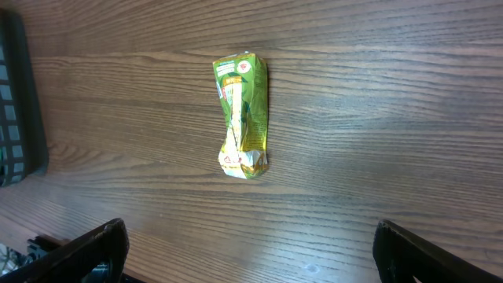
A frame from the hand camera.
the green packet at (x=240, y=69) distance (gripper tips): 21.2cm
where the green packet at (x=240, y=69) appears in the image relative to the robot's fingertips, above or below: above
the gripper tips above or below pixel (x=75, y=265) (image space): above
